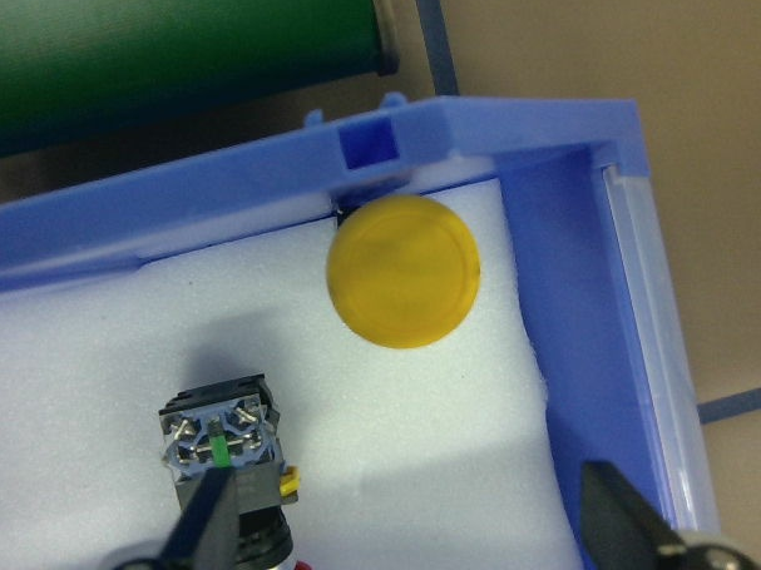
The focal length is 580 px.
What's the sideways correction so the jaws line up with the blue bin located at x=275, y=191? Roughly 1 inch left.
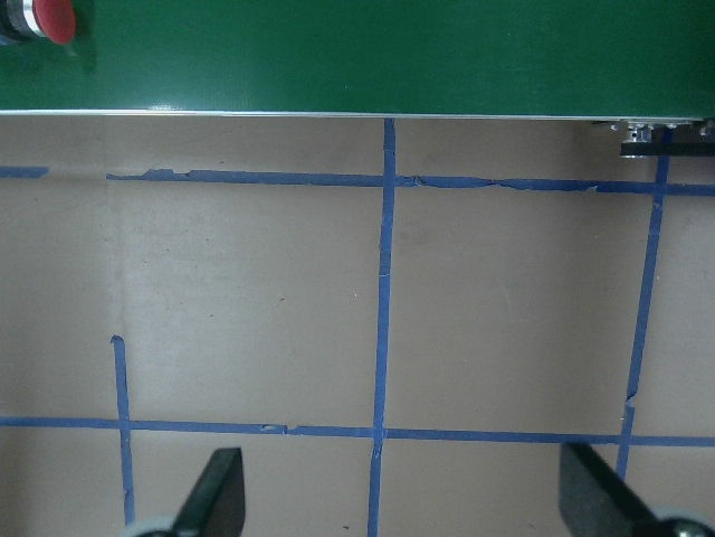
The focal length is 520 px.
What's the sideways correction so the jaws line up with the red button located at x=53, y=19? Roughly 9 inches left.
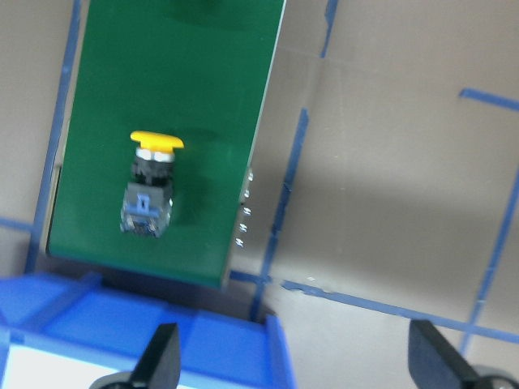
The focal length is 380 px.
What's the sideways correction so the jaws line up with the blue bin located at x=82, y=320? Roughly 7 inches left.
